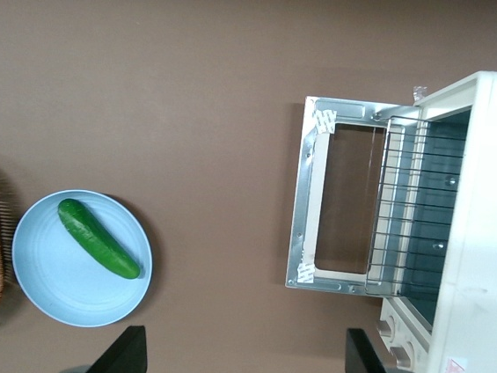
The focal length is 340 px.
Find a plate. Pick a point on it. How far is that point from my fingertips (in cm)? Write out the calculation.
Where the fingertips would meet: pixel (252, 328), depth ≈ 15.5 cm
Plate: pixel (62, 279), depth ≈ 56.4 cm
Forward = object depth − fingertip depth = 56.4 − 15.5 = 40.9 cm
Right of the fingertips ≈ -34.6 cm
Down from the fingertips ≈ 6.0 cm
Distance = √(forward² + right² + down²) = √(40.9² + (-34.6)² + 6.0²) = 53.9 cm
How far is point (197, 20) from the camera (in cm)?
51.2
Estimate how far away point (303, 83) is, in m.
0.524
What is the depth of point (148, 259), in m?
0.550
